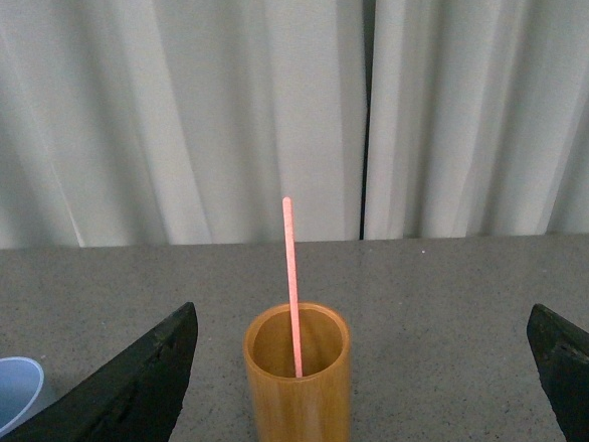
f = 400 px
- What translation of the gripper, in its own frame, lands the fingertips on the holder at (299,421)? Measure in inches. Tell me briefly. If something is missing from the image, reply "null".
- The holder at (299,421) is 1.0 inches to the left, 7.6 inches down and 3.9 inches forward.
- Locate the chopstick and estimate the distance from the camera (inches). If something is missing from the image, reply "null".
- (292,281), 12.9 inches
